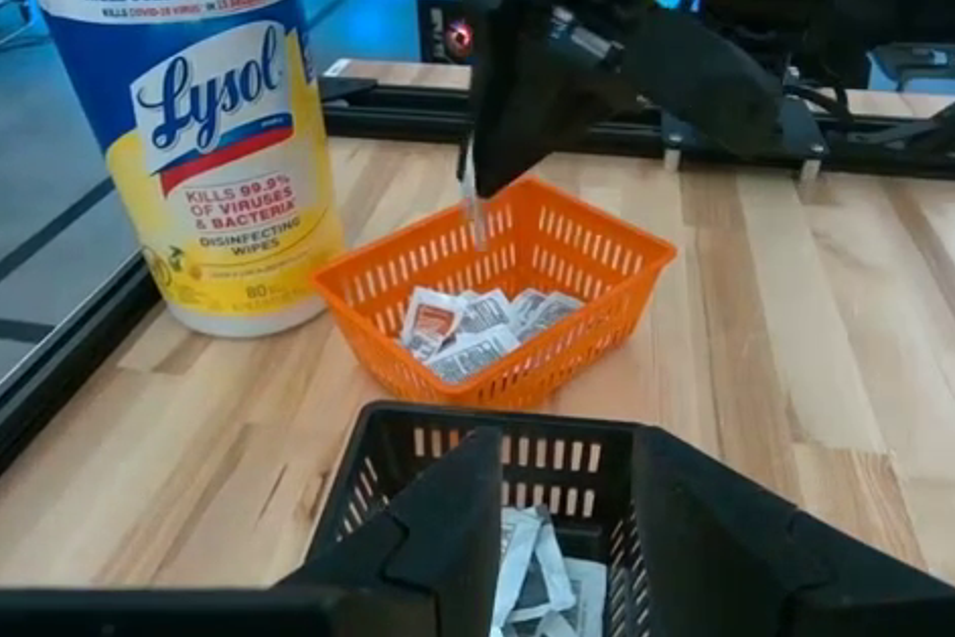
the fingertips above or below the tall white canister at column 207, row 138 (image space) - below
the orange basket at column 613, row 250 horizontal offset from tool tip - 4.6 cm to the right
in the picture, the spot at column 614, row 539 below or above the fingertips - below
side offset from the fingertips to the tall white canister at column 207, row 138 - 14.9 cm to the left
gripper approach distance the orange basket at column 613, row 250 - 26.6 cm
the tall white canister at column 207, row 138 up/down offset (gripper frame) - 4.3 cm up
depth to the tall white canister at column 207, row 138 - 29.8 cm
